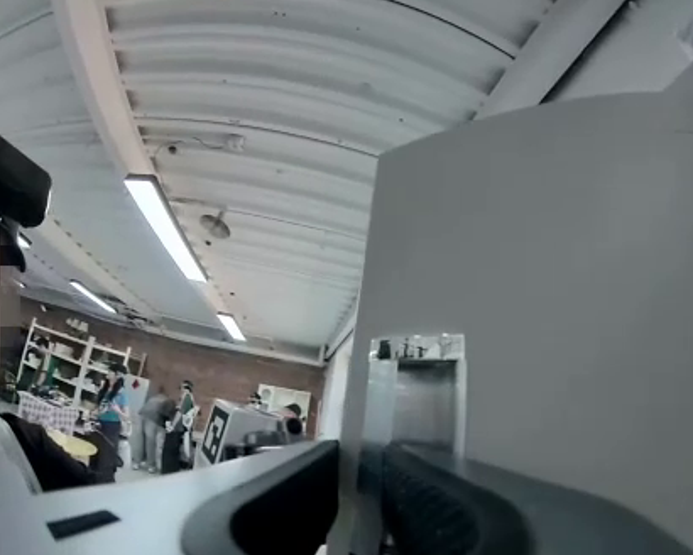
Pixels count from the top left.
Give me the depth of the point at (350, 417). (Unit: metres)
Roughly 0.10 m.
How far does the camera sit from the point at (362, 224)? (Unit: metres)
Roughly 1.88 m.
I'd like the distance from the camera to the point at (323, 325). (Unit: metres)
I'd estimate 3.92 m.
